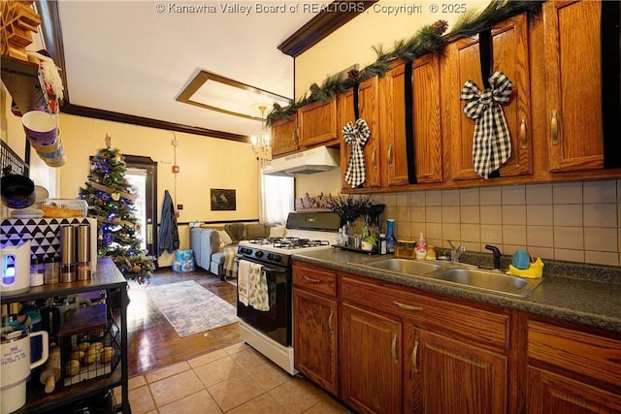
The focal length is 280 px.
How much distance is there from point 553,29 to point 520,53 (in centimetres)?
14

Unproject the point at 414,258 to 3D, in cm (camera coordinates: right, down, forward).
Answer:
(71, 35, 189)

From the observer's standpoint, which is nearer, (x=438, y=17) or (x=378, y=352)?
(x=378, y=352)

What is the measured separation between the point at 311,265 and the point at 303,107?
4.69 ft

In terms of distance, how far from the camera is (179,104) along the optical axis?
445 cm

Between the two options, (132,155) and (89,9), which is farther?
(132,155)

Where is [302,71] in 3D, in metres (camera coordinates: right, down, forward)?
(-0.09, -1.46, 2.97)

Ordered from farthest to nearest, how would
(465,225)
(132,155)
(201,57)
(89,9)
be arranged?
(132,155) → (201,57) → (89,9) → (465,225)

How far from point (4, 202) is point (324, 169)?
6.50ft

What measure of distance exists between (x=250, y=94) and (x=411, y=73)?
9.67 ft

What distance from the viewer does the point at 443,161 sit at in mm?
1621

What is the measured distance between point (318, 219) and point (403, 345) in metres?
1.41

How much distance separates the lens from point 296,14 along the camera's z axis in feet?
8.04

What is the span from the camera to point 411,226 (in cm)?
209

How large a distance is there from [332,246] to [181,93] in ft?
10.9

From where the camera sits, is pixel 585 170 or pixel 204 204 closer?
pixel 585 170

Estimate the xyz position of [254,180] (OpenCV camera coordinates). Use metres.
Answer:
(-1.34, -0.63, 6.68)

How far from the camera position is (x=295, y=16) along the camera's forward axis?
8.16 feet

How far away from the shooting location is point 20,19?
1057mm

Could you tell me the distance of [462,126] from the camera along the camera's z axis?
60.2 inches

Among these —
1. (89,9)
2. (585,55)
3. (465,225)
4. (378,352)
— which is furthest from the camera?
(89,9)

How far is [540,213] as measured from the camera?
151 cm

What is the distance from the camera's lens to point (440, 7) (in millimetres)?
1848
